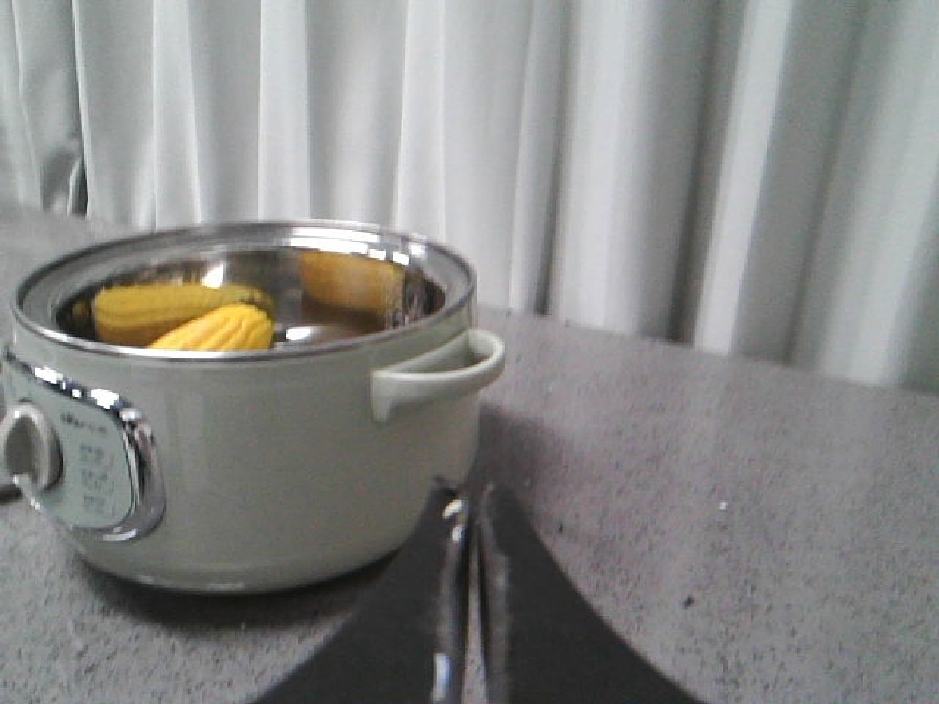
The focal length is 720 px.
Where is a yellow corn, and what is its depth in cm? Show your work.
Position in the image: (367, 285)
Edge pixels: (346, 307), (356, 256)
Size in pixels = sqrt((356 - 346)^2 + (307 - 256)^2) = 52 px
Actual size ≈ 3.7 cm
Depth = focal length * actual size / size in pixels = 720 * 3.7 / 52 = 51.2 cm
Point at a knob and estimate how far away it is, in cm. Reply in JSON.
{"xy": [31, 455], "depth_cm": 32.2}
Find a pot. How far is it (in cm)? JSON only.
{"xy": [236, 470], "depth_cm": 30.9}
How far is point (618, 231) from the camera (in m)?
0.684
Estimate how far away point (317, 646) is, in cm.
32.9
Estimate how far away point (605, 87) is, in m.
0.655
